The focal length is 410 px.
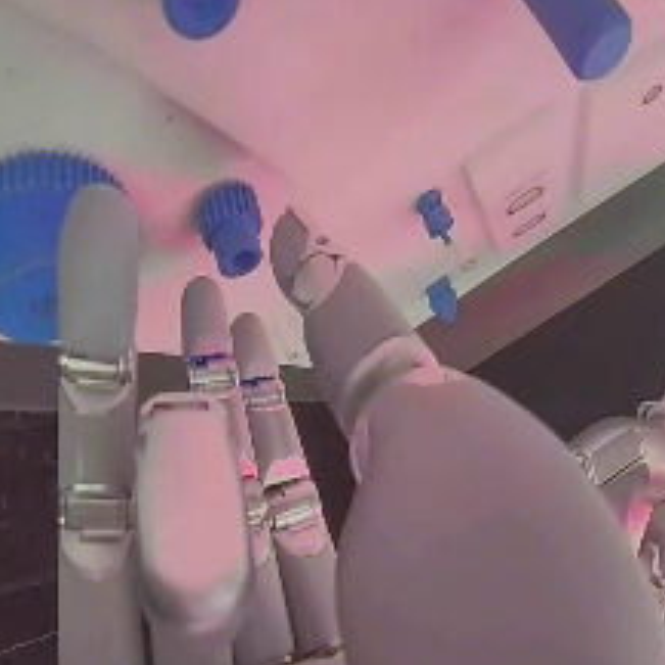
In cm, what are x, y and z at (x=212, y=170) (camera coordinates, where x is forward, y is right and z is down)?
(13.1, -3.9, -4.3)

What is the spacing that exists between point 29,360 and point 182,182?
11.3 centimetres

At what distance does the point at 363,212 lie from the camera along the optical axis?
0.19 metres

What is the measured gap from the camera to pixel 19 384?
0.17 m

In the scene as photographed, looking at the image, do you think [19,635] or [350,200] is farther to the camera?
[19,635]

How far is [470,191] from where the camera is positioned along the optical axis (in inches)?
8.15

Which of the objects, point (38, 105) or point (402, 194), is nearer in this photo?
point (38, 105)

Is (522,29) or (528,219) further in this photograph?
(528,219)

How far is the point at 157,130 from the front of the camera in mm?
109

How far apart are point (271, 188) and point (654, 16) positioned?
0.560 ft

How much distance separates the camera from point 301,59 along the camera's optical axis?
10.8cm

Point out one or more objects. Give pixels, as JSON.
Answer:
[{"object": "blue toothed gear", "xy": [22, 240]}]

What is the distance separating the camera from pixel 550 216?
0.28 m

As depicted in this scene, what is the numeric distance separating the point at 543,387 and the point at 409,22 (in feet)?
2.31

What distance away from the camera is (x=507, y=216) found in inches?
9.64

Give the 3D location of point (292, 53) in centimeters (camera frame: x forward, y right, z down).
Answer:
(10.5, -1.2, -6.1)

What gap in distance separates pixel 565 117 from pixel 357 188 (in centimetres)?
10.8

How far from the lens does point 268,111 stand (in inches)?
4.71
